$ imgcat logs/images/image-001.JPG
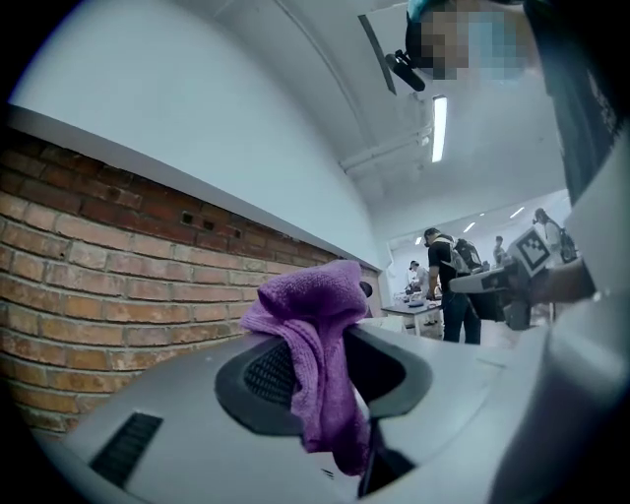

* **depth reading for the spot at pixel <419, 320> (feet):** 4.5
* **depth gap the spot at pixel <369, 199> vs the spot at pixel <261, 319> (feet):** 10.1
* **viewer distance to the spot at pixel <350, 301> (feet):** 0.3
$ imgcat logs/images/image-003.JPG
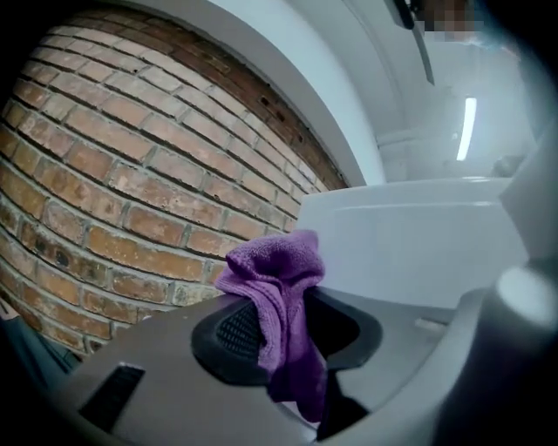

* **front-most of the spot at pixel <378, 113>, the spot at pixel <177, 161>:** spot at pixel <177, 161>
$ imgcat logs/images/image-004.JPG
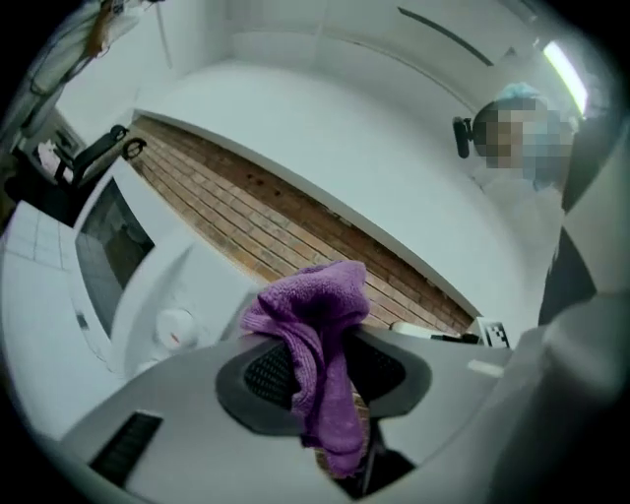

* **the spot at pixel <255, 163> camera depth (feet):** 2.3
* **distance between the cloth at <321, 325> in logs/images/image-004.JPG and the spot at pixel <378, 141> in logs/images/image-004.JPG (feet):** 3.6
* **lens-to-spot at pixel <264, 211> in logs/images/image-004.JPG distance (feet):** 2.2
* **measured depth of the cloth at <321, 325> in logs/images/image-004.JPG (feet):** 0.3
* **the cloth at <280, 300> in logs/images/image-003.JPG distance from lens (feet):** 0.3
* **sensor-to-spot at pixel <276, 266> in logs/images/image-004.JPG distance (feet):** 2.0
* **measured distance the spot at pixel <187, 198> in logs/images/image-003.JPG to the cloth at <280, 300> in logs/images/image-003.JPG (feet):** 0.8
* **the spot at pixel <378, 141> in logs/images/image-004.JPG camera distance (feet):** 2.6
